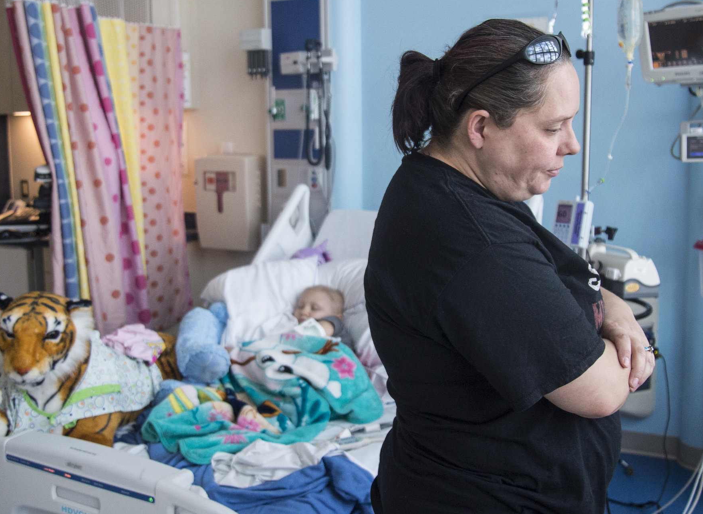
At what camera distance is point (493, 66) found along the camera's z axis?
92 centimetres

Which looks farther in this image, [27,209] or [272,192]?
[27,209]

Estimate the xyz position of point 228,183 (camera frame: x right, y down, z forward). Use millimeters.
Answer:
(-643, -383, 3825)

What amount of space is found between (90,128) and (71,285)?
0.65 meters

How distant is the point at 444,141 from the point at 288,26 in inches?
115

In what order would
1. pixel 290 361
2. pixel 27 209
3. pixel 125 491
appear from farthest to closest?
pixel 27 209 > pixel 290 361 > pixel 125 491

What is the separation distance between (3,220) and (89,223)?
5.28 feet

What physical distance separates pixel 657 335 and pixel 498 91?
8.10 feet

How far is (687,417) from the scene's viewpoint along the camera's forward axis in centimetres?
299

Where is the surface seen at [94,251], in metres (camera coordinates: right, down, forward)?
(-1.08, -0.02, 3.08)

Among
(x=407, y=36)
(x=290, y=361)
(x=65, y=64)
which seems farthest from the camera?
(x=407, y=36)

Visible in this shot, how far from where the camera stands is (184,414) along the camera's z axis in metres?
2.19

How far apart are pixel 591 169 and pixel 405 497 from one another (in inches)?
95.4

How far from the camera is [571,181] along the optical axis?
126 inches

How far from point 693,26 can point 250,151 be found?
2.30 m

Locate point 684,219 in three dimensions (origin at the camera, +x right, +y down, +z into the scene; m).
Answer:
(1.36, -0.15, 2.96)

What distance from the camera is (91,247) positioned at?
10.0 ft

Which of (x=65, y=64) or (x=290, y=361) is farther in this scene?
(x=65, y=64)

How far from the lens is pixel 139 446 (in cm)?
213

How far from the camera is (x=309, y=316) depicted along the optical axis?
2910 millimetres

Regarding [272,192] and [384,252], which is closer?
[384,252]

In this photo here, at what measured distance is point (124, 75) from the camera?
10.5 feet

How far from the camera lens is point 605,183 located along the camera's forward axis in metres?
3.09
